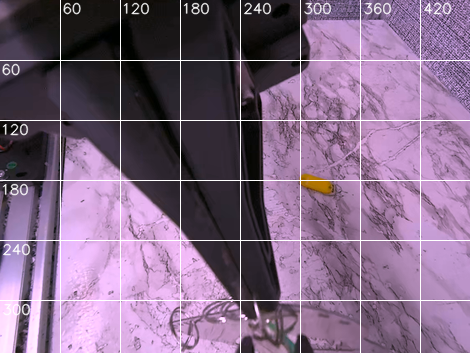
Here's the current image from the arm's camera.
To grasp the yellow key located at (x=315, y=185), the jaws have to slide right.
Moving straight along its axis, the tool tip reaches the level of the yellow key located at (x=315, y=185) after 29.4 cm.
